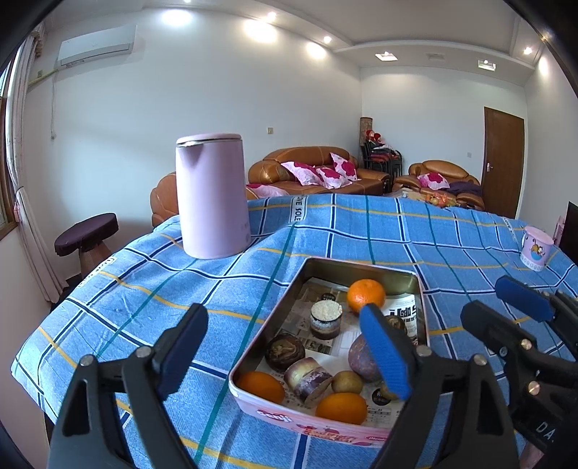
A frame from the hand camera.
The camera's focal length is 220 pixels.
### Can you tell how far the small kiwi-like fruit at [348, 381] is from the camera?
15.1 centimeters

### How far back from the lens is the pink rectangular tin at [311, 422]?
11.1 centimeters

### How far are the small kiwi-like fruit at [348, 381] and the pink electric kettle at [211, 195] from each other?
32.1 centimeters

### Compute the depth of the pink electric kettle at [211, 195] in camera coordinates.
34.2 centimeters

